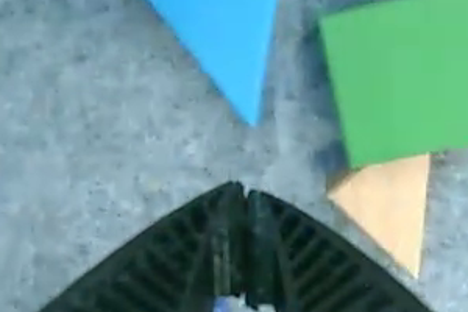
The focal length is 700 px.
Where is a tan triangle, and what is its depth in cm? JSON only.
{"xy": [381, 197], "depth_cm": 16.9}
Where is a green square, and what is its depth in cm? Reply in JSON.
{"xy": [412, 66], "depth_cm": 15.4}
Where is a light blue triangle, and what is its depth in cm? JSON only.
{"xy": [219, 11], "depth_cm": 15.5}
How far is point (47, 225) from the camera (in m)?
0.182
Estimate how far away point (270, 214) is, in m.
0.115
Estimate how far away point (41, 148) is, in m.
0.175
